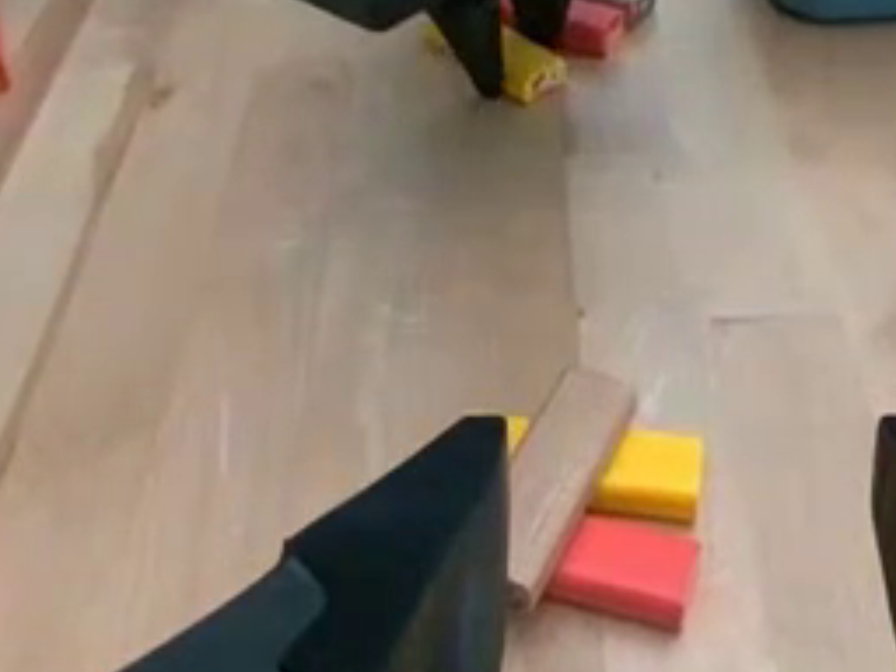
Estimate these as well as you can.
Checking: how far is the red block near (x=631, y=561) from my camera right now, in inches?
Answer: About 12.5 inches.
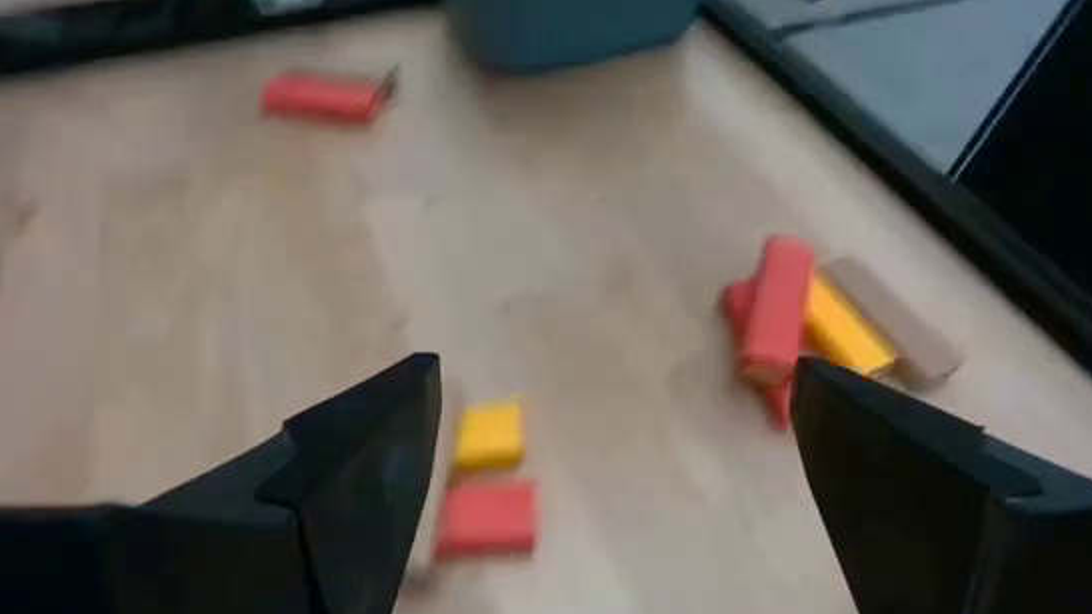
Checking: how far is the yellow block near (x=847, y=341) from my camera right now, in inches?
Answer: About 11.9 inches.
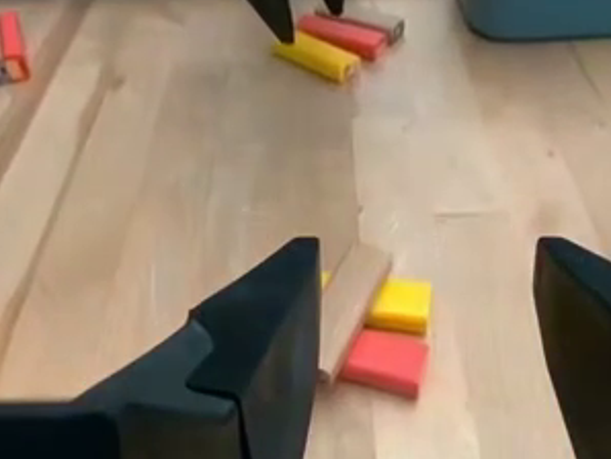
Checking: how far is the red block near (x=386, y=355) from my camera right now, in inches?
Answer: About 12.6 inches.
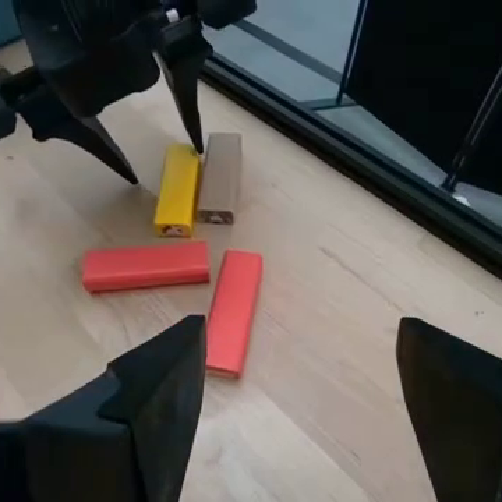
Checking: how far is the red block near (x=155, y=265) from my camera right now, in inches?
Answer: About 10.7 inches.
